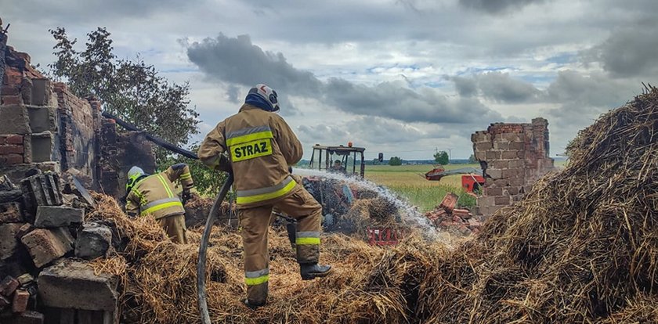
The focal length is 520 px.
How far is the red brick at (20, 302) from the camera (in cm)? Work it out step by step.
Opposite edges: (20, 289), (20, 313)
Actual size ≈ 18.2 cm
Apparent size = 313 - 289 = 24 px
Distance = focal length × actual size / apparent size = 520 × 18.2 / 24 = 394.3 cm
